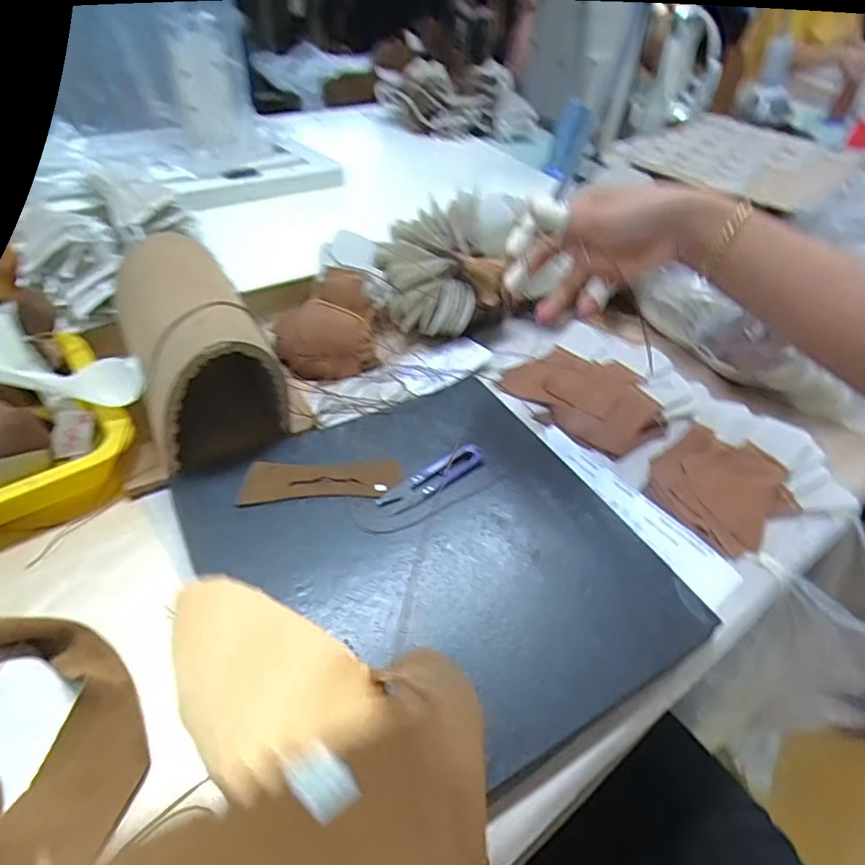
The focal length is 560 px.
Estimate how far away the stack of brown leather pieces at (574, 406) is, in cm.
57.8
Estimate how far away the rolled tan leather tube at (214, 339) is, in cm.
48.6
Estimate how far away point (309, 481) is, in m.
0.454
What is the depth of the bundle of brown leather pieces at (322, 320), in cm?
57.7
